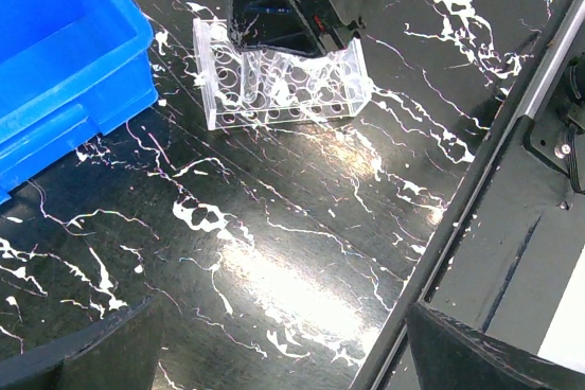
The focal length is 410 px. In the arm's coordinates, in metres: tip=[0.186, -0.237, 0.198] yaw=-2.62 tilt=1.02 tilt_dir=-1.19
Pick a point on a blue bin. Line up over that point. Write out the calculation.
Blue bin: pixel (52, 72)
Spot straight below the gripper: (238, 313)
Offset right in the picture: about -0.149 m
Offset up in the picture: about 0.181 m
Picture right, in the arm's axes = (cos(yaw), sin(yaw)) = (cos(-2.62), sin(-2.62)) = (-0.867, -0.498)
Picture up, in the arm's axes = (-sin(yaw), cos(yaw)) = (0.498, -0.867)
Move = offset right * picture right + offset up * picture up = -0.149 * (-0.867, -0.498) + 0.181 * (0.498, -0.867) = (0.219, -0.083) m
Goal = tip + move = (0.186, -0.237) + (0.219, -0.083) = (0.405, -0.320) m
Distance to move = sqrt(0.219^2 + (-0.083)^2) = 0.234 m
Lined up before the move (within 0.02 m)? 0.234 >= 0.02, so no
